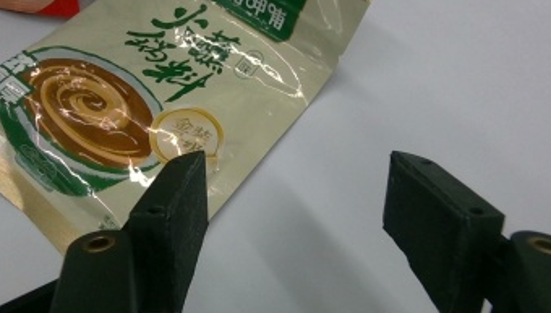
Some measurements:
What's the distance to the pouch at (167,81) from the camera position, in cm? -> about 15.2 cm
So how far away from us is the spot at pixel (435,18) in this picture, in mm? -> about 210 mm
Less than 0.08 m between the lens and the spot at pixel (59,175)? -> nope
